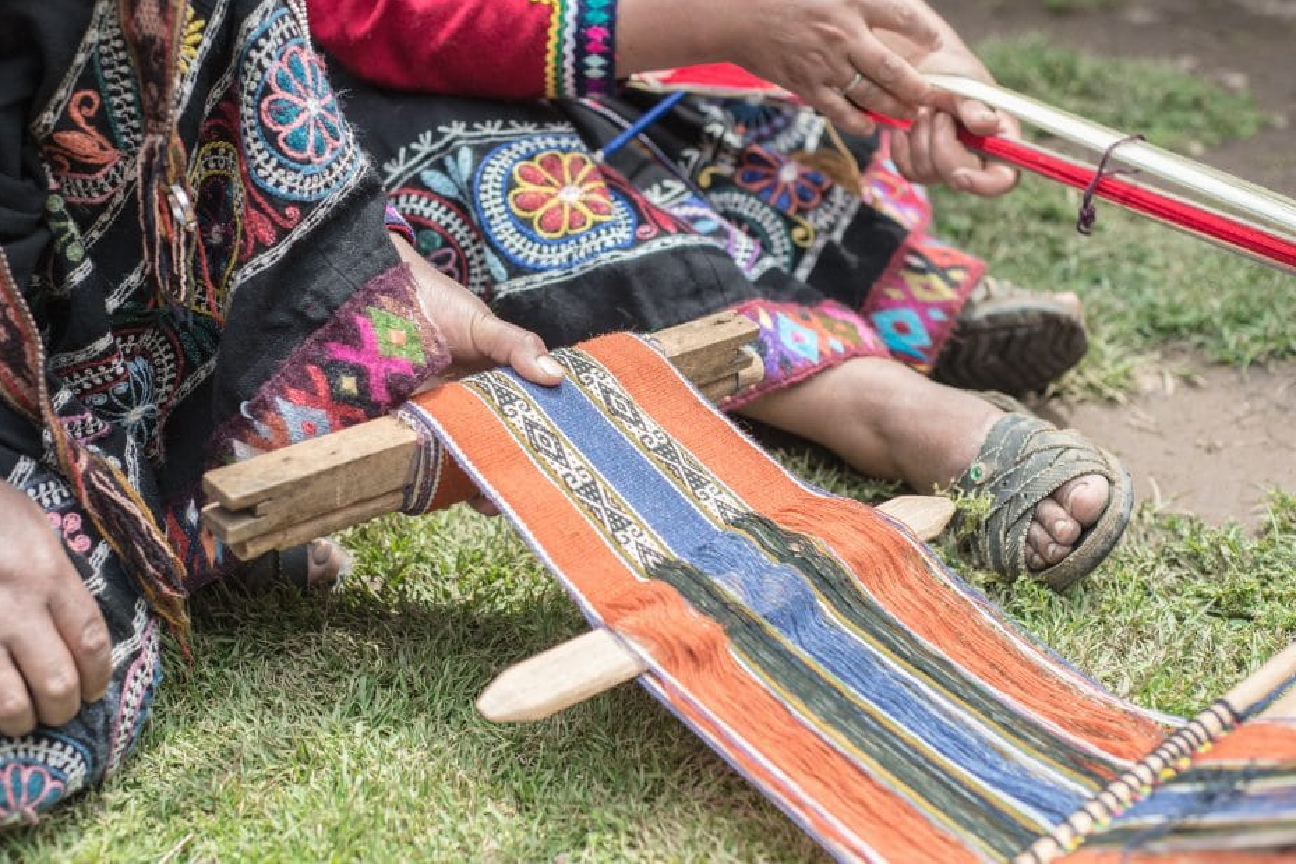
From where the picture was taken, the sandal located at (1034, 480) is about 1.4 m away.
